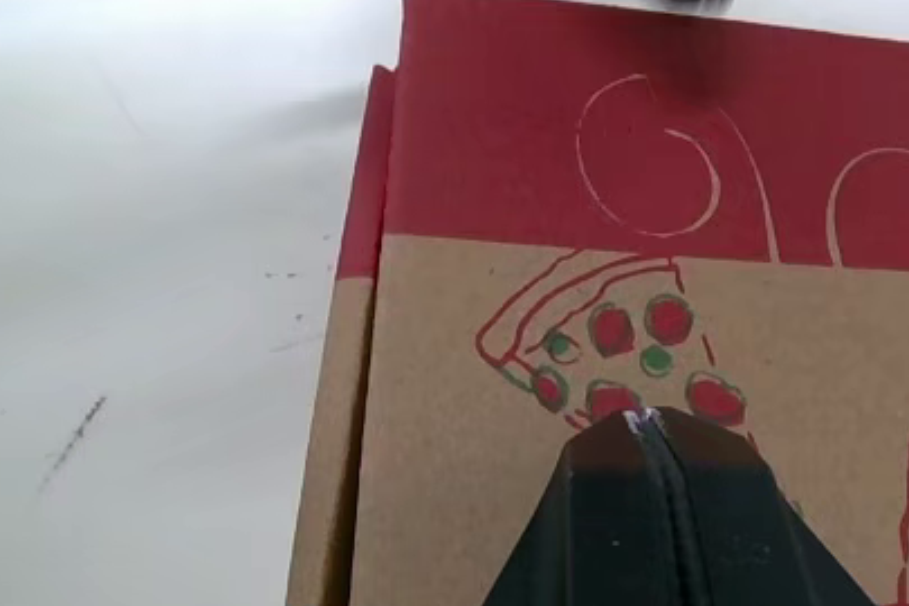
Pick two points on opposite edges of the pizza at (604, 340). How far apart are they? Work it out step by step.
Physical size ≈ 3.0 cm
Endpoints: (476, 340), (708, 340)
Size in the image = 708 - 476 = 232 px
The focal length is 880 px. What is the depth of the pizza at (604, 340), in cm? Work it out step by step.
Distance from the camera = focal length × physical size / size in the image = 880 × 3.0 / 232 = 11.4 cm
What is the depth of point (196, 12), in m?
0.252
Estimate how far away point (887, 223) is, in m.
0.130
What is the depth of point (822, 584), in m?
0.068
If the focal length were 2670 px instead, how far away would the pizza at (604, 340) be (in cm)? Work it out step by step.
Distance from the camera = focal length × physical size / size in the image = 2670 × 3.0 / 232 = 34.5 cm
